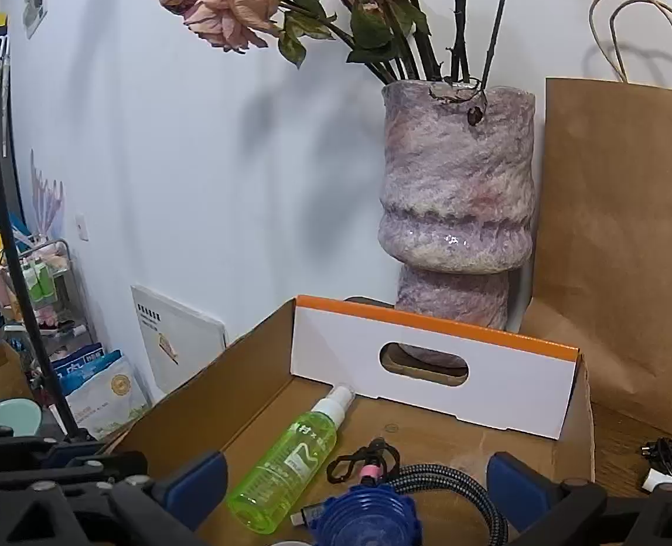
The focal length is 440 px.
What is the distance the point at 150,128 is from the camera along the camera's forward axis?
2.676ft

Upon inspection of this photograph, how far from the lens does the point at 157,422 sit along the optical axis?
22.2 cm

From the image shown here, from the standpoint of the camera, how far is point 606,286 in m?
0.298

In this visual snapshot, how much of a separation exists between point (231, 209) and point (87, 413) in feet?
2.889

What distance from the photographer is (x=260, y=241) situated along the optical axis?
0.675 metres

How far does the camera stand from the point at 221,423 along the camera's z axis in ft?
0.911

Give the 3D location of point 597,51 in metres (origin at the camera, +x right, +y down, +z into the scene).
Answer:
(0.222, -0.210, 0.301)

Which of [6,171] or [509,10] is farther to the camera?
[6,171]

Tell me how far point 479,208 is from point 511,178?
0.037 m

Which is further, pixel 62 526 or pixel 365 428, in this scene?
pixel 365 428

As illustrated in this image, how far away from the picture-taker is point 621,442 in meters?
0.261

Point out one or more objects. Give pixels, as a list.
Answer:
- cardboard box (579, 428)

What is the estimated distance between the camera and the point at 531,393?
0.273m

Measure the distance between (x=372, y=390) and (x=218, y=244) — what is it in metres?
0.511

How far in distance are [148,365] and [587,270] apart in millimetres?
1191

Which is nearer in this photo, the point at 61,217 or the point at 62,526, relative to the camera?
the point at 62,526

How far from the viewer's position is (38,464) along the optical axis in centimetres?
15.7

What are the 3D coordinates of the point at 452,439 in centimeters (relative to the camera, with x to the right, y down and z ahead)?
(8.2, 11.5, 28.2)
